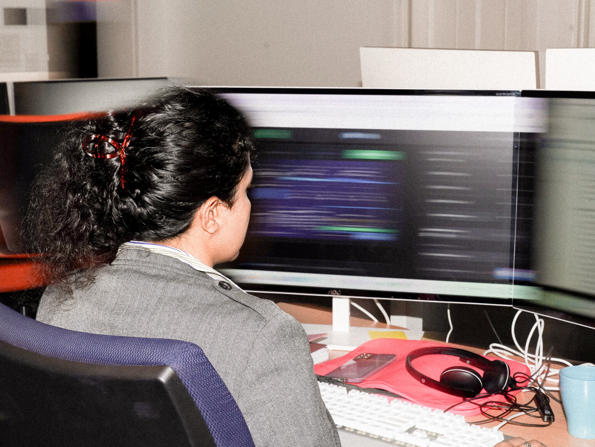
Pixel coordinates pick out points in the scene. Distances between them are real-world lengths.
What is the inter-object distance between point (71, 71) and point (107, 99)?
1.60 meters

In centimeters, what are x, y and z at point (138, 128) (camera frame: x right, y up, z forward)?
(-18, 11, 81)

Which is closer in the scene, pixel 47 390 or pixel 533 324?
pixel 47 390

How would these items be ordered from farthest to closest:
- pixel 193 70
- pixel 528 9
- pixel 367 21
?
pixel 193 70, pixel 367 21, pixel 528 9

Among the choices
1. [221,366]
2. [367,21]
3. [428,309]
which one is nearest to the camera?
[221,366]

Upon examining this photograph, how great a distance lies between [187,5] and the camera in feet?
11.3

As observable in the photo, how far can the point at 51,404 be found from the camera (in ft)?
1.69

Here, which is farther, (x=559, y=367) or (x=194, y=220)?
(x=559, y=367)

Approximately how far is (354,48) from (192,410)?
8.10 ft

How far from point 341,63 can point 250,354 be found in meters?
2.34

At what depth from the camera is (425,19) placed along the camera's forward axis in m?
2.53

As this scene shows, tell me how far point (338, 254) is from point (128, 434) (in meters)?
0.82

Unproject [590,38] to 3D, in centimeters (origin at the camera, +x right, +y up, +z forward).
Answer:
(86, 54, 211)

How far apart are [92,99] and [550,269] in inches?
83.9

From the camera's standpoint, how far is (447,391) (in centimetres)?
111

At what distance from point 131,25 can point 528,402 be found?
3146 millimetres

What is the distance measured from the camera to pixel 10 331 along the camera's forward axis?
1.78 ft

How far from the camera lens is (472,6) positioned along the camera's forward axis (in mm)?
2461

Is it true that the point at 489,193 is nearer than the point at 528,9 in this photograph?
Yes

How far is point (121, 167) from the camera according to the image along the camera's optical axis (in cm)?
80

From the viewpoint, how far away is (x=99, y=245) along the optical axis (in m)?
0.85

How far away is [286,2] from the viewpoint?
2.99 metres

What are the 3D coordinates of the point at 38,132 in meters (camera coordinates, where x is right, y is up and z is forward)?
(-0.86, 0.30, 2.34)
